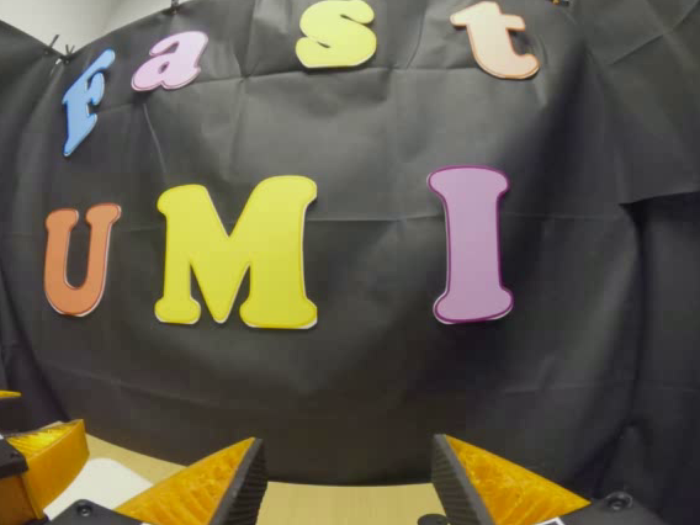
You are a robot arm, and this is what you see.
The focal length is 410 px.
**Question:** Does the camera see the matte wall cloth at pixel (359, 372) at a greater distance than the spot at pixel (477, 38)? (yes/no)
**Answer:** no

